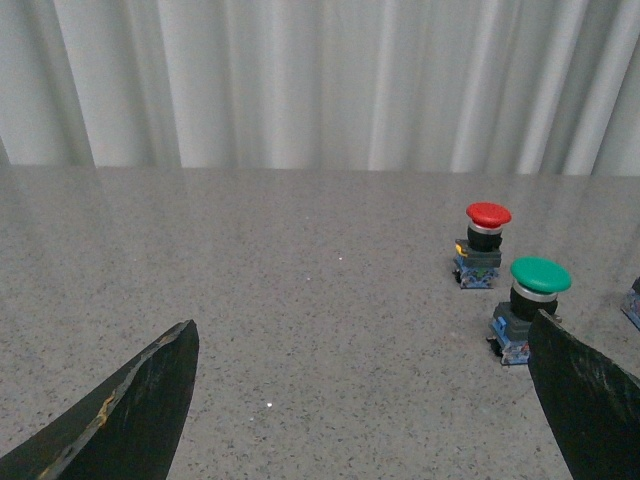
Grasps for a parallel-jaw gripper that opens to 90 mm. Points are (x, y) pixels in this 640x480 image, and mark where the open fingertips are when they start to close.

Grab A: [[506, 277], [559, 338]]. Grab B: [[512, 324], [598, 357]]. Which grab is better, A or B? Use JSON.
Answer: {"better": "A", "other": "slips"}

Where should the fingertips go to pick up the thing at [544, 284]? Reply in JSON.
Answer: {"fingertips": [[487, 291], [575, 320]]}

